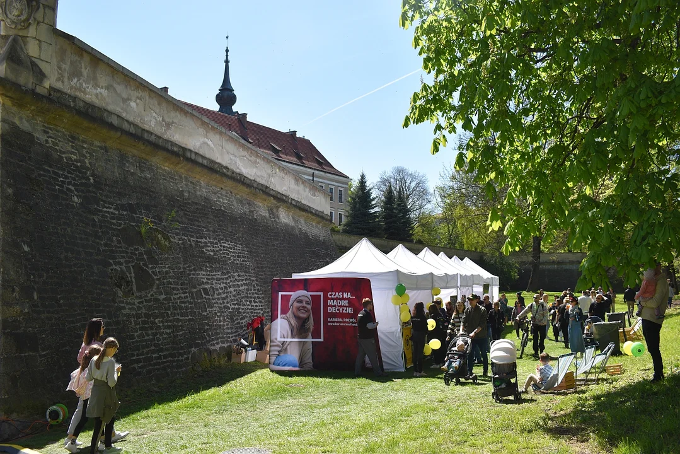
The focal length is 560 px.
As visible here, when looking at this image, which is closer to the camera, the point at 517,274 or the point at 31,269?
the point at 31,269

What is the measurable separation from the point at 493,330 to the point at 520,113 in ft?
32.2

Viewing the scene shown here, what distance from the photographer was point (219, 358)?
14.0 meters

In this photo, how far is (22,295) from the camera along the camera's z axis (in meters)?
8.40

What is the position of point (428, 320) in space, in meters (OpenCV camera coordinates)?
(2.12, 2.24, 13.50)

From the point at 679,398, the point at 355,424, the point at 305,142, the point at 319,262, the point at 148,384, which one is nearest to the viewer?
the point at 679,398

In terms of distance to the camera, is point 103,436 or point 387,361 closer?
point 103,436

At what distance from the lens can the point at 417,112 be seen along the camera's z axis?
25.9 feet

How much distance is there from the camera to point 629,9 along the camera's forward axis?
6.22 meters

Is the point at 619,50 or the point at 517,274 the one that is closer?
the point at 619,50

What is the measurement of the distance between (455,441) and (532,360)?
9079 mm

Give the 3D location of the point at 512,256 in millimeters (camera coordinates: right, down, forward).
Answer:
(14172, 2405, 46031)

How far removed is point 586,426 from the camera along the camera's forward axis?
5930 mm

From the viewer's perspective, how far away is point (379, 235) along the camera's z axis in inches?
1756

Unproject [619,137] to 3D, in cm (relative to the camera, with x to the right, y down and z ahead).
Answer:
(279, -89, 559)

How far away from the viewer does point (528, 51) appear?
24.5 ft

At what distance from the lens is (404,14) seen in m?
7.90

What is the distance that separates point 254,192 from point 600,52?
13629 millimetres

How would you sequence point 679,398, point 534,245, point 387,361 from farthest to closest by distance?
point 534,245, point 387,361, point 679,398

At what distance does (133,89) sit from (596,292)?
53.6 ft

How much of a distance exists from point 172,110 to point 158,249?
3.66 metres

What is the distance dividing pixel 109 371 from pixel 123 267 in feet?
15.2

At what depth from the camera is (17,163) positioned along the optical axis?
882cm
